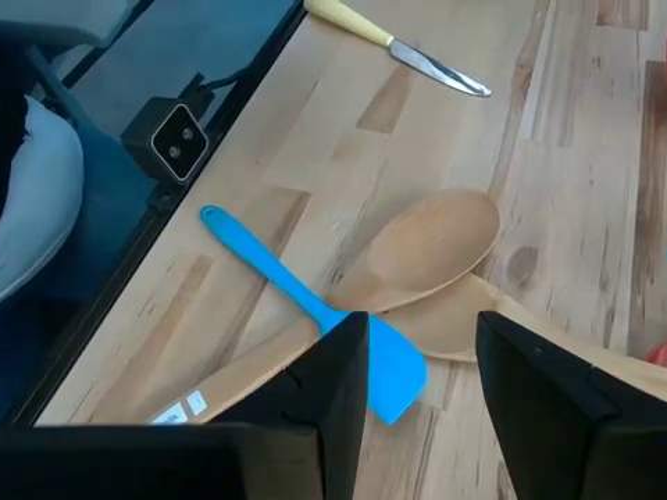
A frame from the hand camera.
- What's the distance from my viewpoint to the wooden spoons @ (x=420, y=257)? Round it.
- 28 cm.
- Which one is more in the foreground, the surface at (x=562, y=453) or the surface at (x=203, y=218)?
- It looks like the surface at (x=562, y=453) is nearer.
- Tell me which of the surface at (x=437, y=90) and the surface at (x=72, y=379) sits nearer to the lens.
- The nearer one is the surface at (x=72, y=379).
